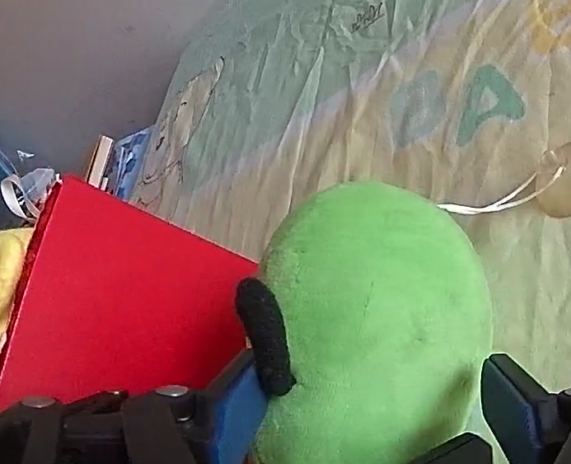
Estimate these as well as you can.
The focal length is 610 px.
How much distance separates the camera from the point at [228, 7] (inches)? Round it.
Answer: About 26in
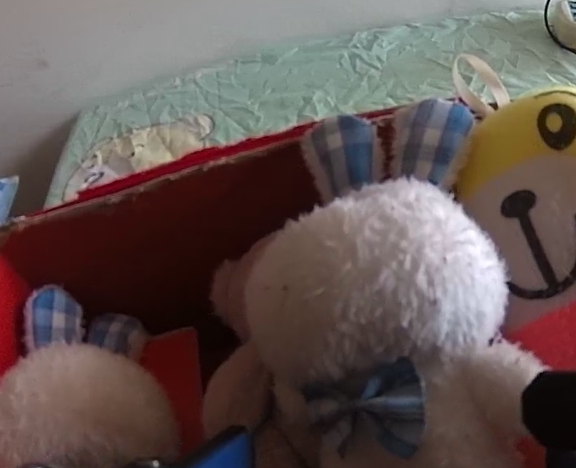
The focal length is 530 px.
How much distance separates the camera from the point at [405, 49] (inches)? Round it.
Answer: About 22in
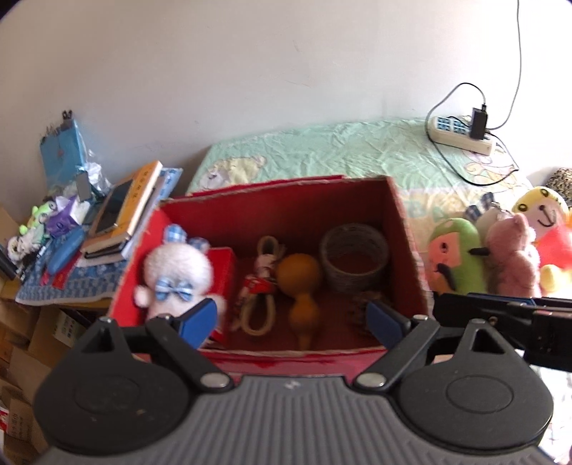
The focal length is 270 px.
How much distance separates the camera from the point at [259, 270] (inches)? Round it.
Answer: About 13in
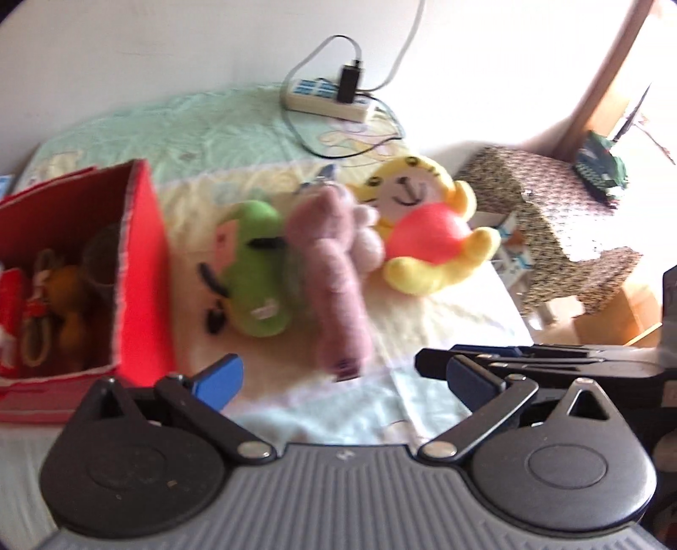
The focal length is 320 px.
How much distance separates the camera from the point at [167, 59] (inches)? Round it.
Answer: About 17in
